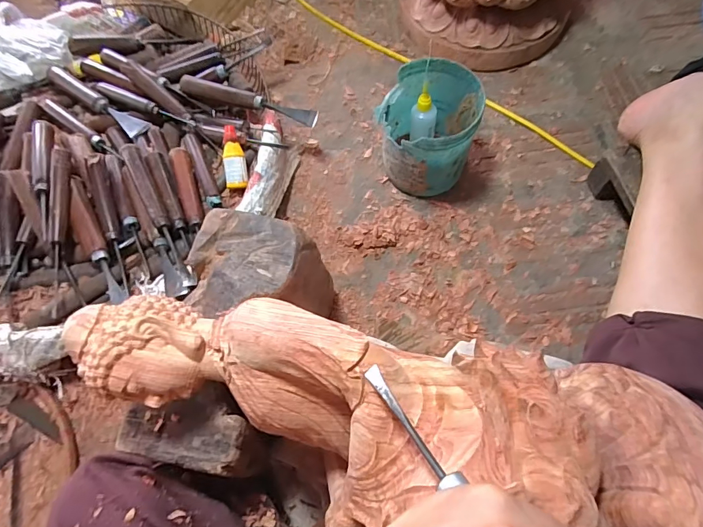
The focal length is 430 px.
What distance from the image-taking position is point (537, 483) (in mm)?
196

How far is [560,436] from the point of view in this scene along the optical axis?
0.702 feet

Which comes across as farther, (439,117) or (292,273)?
(439,117)

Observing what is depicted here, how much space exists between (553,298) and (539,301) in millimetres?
17

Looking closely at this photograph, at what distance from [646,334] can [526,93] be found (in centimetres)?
38.1

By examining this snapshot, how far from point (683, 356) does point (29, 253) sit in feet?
2.118

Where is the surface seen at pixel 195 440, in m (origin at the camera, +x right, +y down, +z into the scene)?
(-0.113, 0.129, 0.318)

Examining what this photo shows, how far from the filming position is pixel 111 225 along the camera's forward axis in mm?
483

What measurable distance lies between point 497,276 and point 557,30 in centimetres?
35.4

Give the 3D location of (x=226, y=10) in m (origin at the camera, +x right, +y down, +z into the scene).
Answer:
(-0.186, -0.381, 0.653)

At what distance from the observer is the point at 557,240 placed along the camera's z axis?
50.3cm

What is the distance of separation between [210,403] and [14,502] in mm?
329

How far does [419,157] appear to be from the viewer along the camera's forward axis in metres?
0.458

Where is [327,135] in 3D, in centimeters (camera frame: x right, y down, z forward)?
(-3.1, -17.6, 58.7)

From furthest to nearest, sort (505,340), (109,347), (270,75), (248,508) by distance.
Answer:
(270,75) → (505,340) → (248,508) → (109,347)

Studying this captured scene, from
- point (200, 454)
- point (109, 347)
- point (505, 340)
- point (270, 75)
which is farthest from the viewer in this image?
point (270, 75)

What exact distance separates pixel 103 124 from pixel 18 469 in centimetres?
41.3

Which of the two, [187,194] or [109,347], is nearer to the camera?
[109,347]

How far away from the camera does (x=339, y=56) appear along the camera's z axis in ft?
2.062

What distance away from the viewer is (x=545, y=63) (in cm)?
59.1

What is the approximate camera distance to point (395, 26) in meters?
0.637

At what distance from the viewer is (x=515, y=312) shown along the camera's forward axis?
1.570 feet

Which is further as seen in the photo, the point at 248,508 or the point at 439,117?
the point at 439,117
